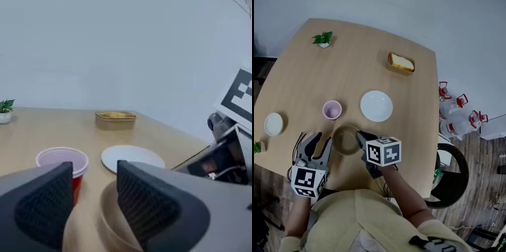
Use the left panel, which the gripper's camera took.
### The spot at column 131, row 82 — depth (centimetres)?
I'd estimate 104.1 centimetres.

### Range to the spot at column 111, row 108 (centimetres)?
102.7 centimetres, roughly.

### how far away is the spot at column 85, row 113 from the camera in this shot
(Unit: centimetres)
Depth: 81.7 centimetres.

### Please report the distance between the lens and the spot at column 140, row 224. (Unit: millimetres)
About 100 millimetres.

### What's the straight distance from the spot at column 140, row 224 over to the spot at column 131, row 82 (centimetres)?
Around 100.9 centimetres, point to point.

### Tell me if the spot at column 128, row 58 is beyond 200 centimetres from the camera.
Nope

